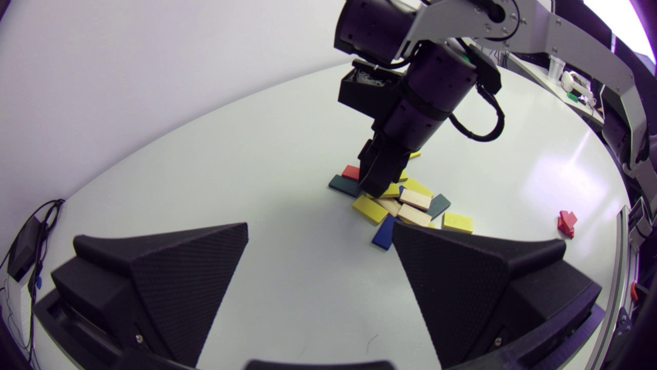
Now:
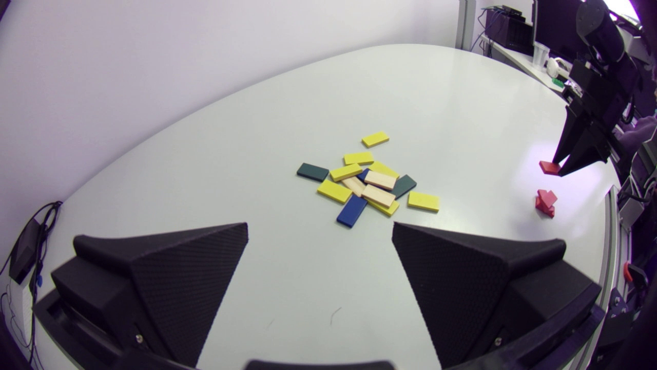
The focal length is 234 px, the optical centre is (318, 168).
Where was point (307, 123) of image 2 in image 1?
[333, 132]
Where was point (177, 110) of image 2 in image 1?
[189, 109]
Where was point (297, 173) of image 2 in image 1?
[329, 186]
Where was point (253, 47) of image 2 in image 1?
[273, 47]
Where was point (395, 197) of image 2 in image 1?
[431, 218]
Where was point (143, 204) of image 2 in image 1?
[152, 212]
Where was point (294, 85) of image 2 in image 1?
[316, 89]
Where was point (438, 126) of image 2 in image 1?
[466, 142]
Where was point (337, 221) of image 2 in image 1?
[373, 243]
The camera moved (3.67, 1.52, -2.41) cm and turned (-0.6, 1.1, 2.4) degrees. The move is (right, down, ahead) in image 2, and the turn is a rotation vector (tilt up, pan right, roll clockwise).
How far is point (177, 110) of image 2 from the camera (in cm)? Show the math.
In image 1: (189, 109)
Lens distortion: too large to triangulate
Depth by eye: about 52.4 cm
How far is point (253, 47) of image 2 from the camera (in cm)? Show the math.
In image 1: (273, 47)
Lens distortion: too large to triangulate
Depth by eye: about 55.9 cm
